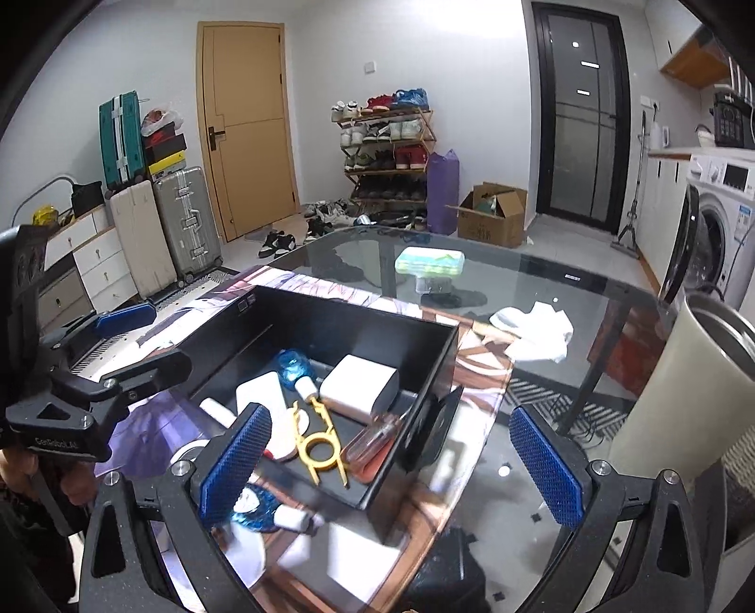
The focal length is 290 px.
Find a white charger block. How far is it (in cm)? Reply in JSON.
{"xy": [360, 388], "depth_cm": 19.3}
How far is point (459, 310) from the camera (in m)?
0.321
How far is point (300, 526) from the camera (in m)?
0.128
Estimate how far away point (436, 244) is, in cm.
49.8
